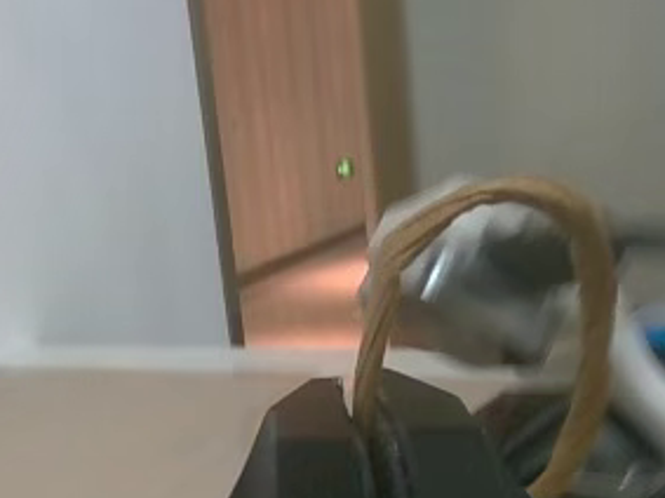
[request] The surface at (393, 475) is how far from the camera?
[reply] Somewhere near 7.0 cm.
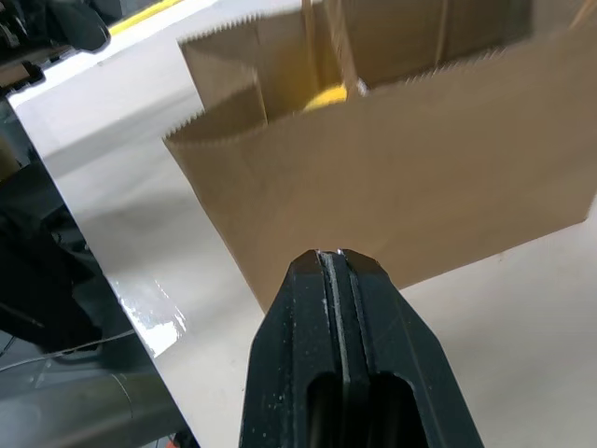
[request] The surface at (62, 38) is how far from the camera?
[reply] Somewhere near 23.0 cm.
